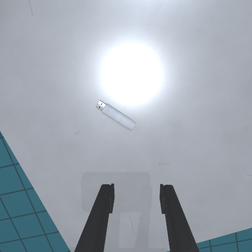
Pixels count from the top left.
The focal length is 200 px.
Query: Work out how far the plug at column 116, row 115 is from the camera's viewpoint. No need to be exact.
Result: around 19 centimeters
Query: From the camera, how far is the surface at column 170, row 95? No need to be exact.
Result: around 19 centimeters
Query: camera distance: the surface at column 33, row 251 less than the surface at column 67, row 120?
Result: no
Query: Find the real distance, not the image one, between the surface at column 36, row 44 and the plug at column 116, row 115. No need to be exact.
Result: around 10 centimeters
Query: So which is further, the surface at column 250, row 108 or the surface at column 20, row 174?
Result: the surface at column 20, row 174
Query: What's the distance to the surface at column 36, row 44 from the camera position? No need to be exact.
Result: around 19 centimeters
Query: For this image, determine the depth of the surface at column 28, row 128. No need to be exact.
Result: around 21 centimeters
